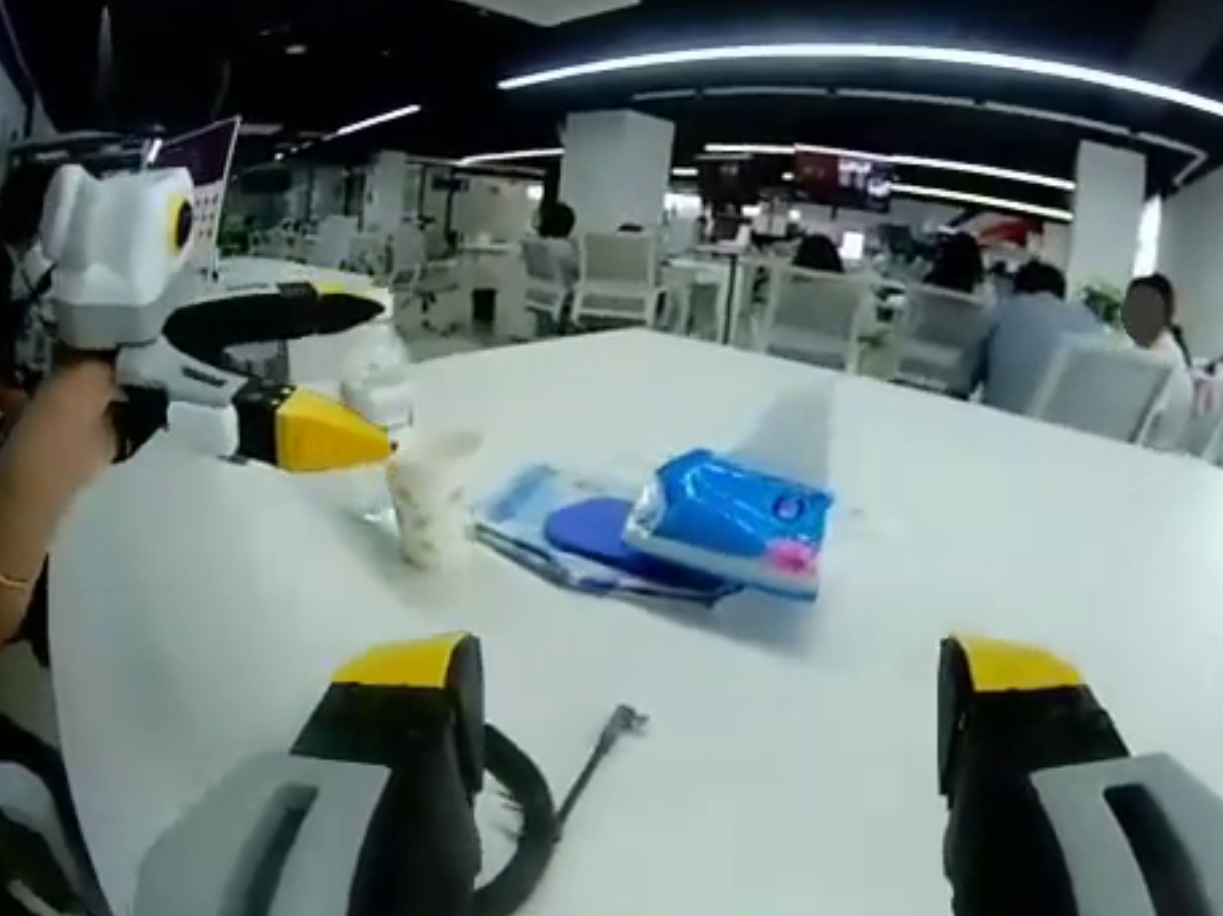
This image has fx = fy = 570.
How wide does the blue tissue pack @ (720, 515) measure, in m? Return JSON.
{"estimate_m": 0.070}
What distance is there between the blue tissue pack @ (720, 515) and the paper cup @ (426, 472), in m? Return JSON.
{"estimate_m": 0.186}
